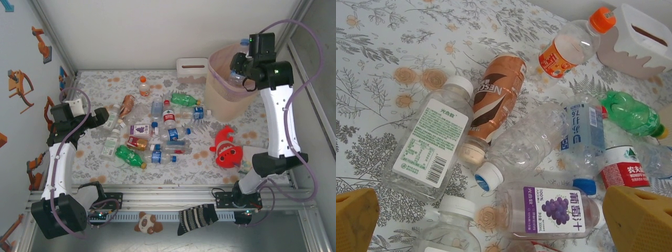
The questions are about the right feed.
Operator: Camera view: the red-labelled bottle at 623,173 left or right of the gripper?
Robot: right
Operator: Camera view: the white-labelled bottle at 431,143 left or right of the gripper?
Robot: left
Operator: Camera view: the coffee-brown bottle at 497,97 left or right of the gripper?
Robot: right
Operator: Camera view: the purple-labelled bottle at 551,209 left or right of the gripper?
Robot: right
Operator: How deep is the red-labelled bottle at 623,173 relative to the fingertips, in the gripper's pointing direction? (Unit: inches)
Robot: ~8 in
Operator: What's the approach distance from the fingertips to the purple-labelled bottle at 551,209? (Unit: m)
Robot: ~0.14 m
